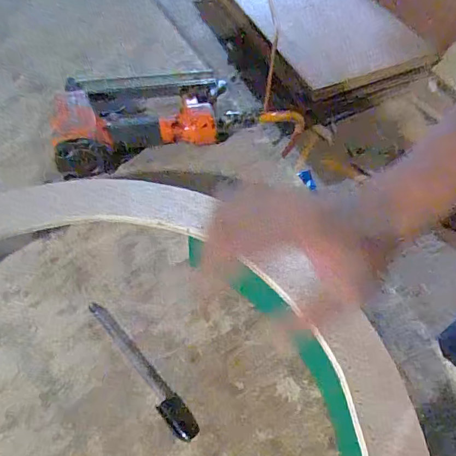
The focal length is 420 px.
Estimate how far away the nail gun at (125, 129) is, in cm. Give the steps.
Edge pixels: (52, 129), (217, 119)
True size ≈ 21.5 cm
Size in the image = √((217 − 52)² + (129 − 119)²) = 165 px
Distance from the camera = focal length × true size / size in the image = 420 × 21.5 / 165 = 54.7 cm
